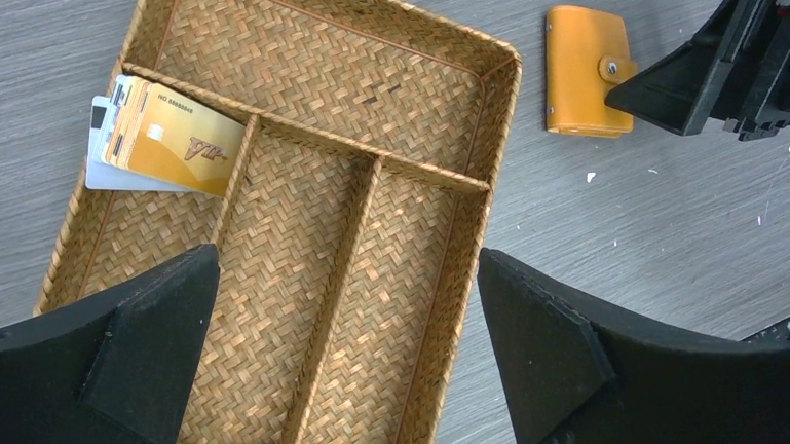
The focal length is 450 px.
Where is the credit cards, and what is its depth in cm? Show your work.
Pixel: (164, 136)
Opposite edges: (161, 190), (171, 89)
Span in pixels = sqrt((171 - 161)^2 + (190 - 89)^2) = 101 px
Physical span: about 6.5 cm
Depth = focal length * physical span / span in pixels = 450 * 6.5 / 101 = 29.0 cm
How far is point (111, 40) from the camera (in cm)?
31.8
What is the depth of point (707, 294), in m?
0.404
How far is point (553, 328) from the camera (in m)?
0.093
